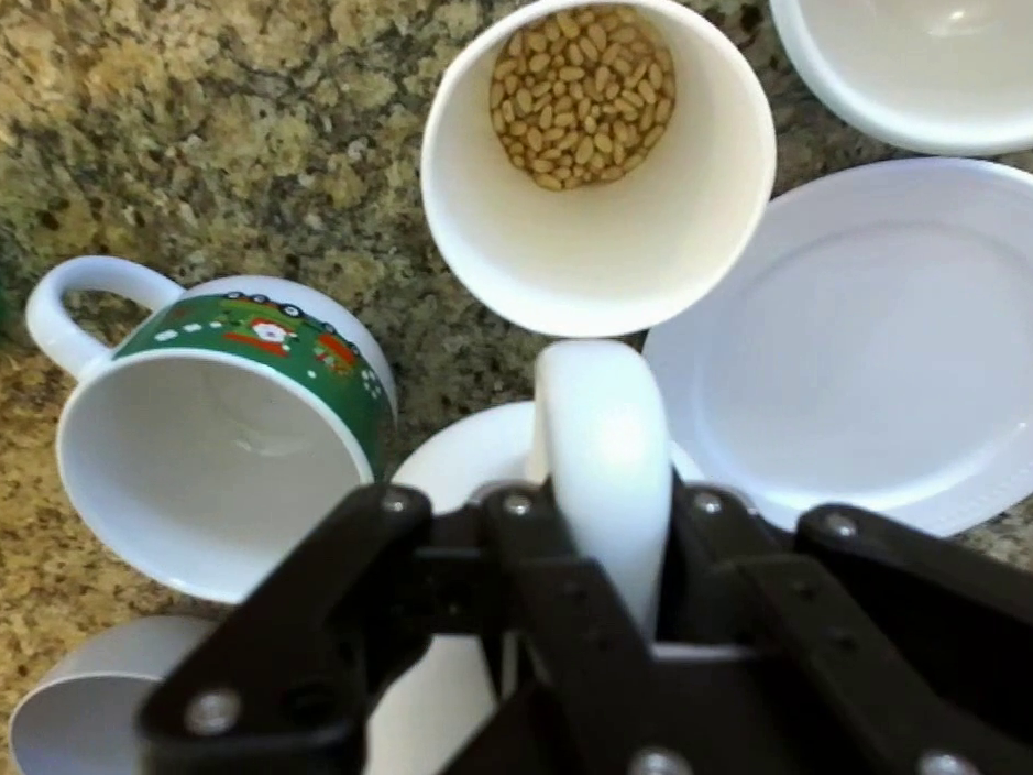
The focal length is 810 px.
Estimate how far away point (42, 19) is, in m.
0.299
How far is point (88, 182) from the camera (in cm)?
33.1
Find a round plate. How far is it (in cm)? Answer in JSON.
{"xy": [890, 371], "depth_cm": 33.6}
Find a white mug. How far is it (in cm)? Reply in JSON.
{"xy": [224, 424], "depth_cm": 35.8}
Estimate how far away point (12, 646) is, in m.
0.502
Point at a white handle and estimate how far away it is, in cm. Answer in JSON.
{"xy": [92, 272], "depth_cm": 30.8}
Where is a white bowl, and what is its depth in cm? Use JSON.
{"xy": [968, 68], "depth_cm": 25.0}
